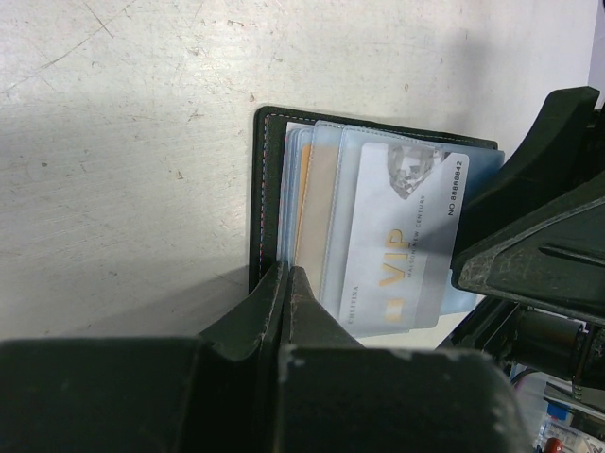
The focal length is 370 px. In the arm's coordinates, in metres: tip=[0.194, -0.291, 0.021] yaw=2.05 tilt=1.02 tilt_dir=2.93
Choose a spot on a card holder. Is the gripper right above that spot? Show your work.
Card holder: pixel (271, 120)
Where the gripper would land: (275, 269)
Error right in the image: about -0.005 m
Error up in the image: about 0.059 m
Image right, in the arm's axes = (cos(yaw), sin(yaw)) = (cos(2.05), sin(2.05)) = (-0.461, 0.887)
Image up, in the arm's axes = (-sin(yaw), cos(yaw)) = (-0.887, -0.461)
Move = error right * image right + error up * image up = -0.005 * (-0.461, 0.887) + 0.059 * (-0.887, -0.461) = (-0.050, -0.032) m
Target = tip + move = (0.194, -0.291) + (-0.050, -0.032) = (0.144, -0.323) m
Length of the move = sqrt((-0.050)^2 + (-0.032)^2) = 0.059 m
Lined up (within 0.02 m)? 0.059 >= 0.02, so no
